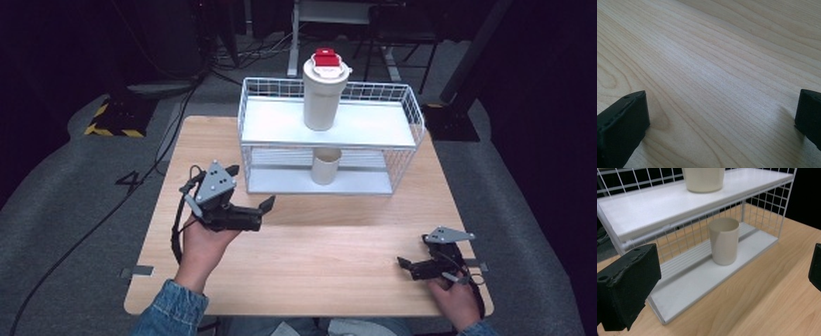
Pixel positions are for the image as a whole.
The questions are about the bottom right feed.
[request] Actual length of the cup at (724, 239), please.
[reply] It's 117 mm long.
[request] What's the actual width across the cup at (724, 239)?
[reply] Somewhere near 64 mm.
